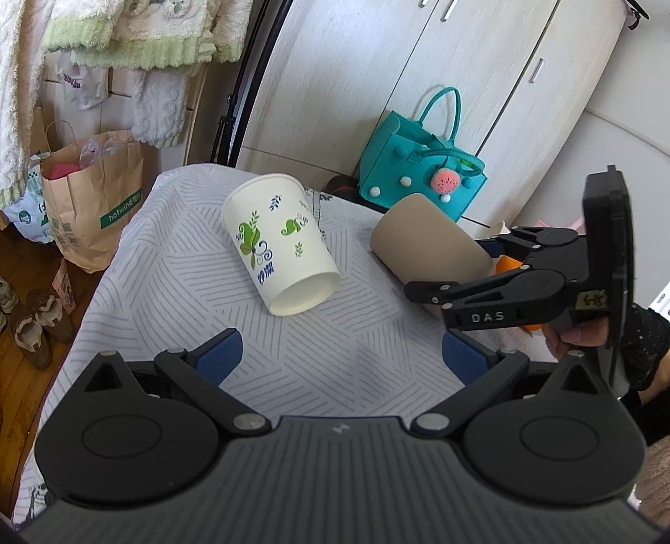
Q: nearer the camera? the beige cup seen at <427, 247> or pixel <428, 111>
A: beige cup seen at <427, 247>
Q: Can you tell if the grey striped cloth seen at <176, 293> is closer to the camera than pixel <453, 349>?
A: No
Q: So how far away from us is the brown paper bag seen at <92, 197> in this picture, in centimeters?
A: 60.3
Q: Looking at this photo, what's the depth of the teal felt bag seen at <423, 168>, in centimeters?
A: 71.0
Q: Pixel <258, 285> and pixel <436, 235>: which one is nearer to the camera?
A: pixel <258, 285>
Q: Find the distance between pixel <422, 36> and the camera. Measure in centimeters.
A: 65.4
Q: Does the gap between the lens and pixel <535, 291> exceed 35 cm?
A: No
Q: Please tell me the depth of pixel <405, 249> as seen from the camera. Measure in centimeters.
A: 27.1
